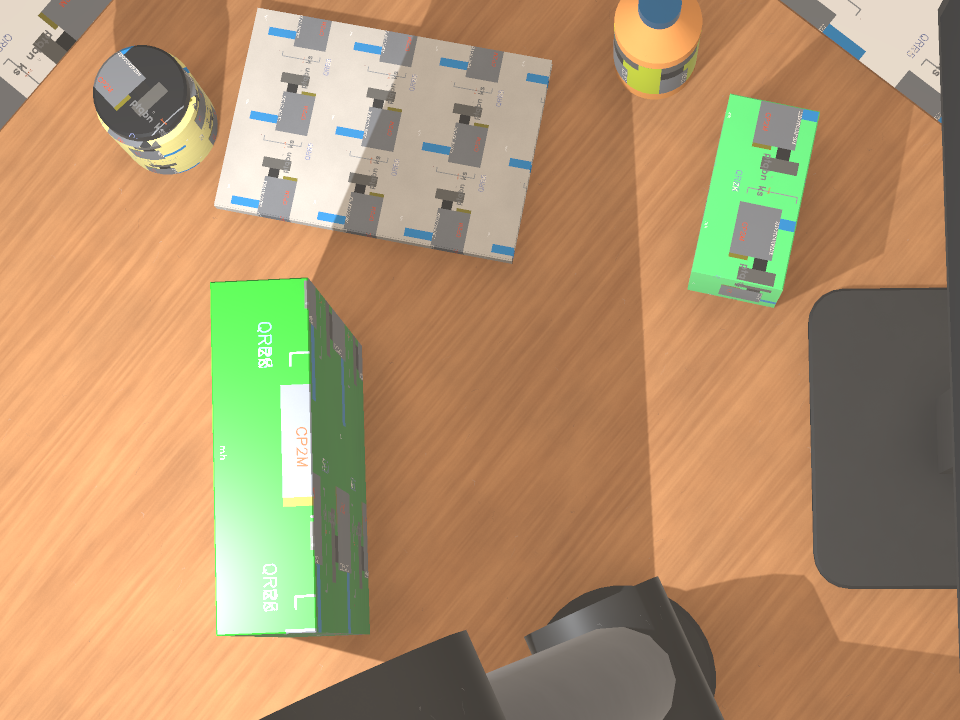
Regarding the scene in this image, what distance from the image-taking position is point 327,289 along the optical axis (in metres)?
1.512

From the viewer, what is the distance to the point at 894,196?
58.94 inches

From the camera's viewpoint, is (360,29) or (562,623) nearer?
(562,623)

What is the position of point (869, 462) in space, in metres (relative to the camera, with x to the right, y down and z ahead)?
(0.283, 0.075, 1.461)

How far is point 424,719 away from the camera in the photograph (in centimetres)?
70.6

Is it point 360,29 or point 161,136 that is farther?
point 360,29

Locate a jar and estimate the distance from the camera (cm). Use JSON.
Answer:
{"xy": [155, 109], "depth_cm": 142.6}

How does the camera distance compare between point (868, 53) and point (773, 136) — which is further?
point (868, 53)

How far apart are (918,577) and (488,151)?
44.5 centimetres

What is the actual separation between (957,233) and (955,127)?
0.070m

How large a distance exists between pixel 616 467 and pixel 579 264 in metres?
0.155

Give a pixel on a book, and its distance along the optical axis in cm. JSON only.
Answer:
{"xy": [384, 135], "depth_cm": 151.4}

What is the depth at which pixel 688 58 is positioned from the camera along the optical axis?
56.77 inches

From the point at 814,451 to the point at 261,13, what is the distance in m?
0.532

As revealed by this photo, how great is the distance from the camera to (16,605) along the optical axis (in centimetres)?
149.2

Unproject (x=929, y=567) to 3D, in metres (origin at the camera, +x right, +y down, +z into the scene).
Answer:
(0.324, 0.150, 1.448)

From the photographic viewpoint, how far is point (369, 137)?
59.64 inches

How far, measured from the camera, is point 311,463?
3.958 ft

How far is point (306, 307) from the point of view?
48.02 inches
